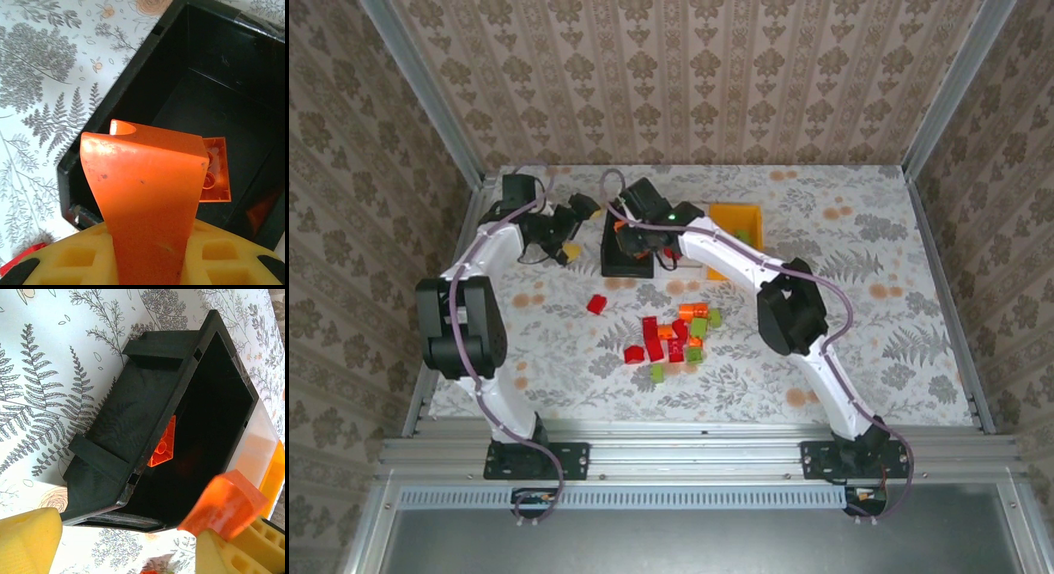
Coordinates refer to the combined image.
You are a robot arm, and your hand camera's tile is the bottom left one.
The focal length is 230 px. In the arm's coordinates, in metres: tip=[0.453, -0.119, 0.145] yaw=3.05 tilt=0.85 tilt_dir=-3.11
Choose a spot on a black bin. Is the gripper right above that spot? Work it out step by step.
Black bin: pixel (127, 401)
Spot straight below the gripper: (48, 439)
Gap right in the picture ≈ 0.050 m
Gap up in the picture ≈ 0.024 m
Picture right, in the arm's axes = (cos(yaw), sin(yaw)) = (cos(3.05), sin(3.05)) = (-0.996, 0.091)
Picture up, in the arm's axes = (-sin(yaw), cos(yaw)) = (-0.091, -0.996)
Move = gap right × picture right + gap up × picture up = 0.050 × (-0.996, 0.091) + 0.024 × (-0.091, -0.996) = (-0.052, -0.019) m
Goal = tip + move = (0.453, -0.119) + (-0.052, -0.019) = (0.401, -0.138) m
Length of the move = √((-0.052)² + (-0.019)²) = 0.055 m
Lined up (within 0.02 m)? 0.055 ≥ 0.02, so no
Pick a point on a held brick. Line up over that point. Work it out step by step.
Held brick: pixel (228, 504)
Spot straight below the gripper: (48, 439)
Gap right in the picture ≈ 0.053 m
Gap up in the picture ≈ -0.027 m
Picture right, in the arm's axes = (cos(yaw), sin(yaw)) = (cos(3.05), sin(3.05)) = (-0.996, 0.091)
Picture up, in the arm's axes = (-sin(yaw), cos(yaw)) = (-0.091, -0.996)
Move = gap right × picture right + gap up × picture up = 0.053 × (-0.996, 0.091) + (-0.027) × (-0.091, -0.996) = (-0.050, 0.032) m
Goal = tip + move = (0.453, -0.119) + (-0.050, 0.032) = (0.403, -0.087) m
Length of the move = √((-0.050)² + 0.032²) = 0.059 m
Lined up before moving (within 0.02 m)? 0.059 ≥ 0.02, so no
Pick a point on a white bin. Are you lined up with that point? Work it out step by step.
White bin: pixel (257, 445)
Spot straight below the gripper: (48, 439)
Gap right in the picture ≈ 0.254 m
Gap up in the picture ≈ -0.074 m
Picture right, in the arm's axes = (cos(yaw), sin(yaw)) = (cos(3.05), sin(3.05)) = (-0.996, 0.091)
Picture up, in the arm's axes = (-sin(yaw), cos(yaw)) = (-0.091, -0.996)
Move = gap right × picture right + gap up × picture up = 0.254 × (-0.996, 0.091) + (-0.074) × (-0.091, -0.996) = (-0.246, 0.097) m
Goal = tip + move = (0.453, -0.119) + (-0.246, 0.097) = (0.207, -0.022) m
Length of the move = √((-0.246)² + 0.097²) = 0.264 m
Lined up (within 0.02 m)? 0.264 ≥ 0.02, so no
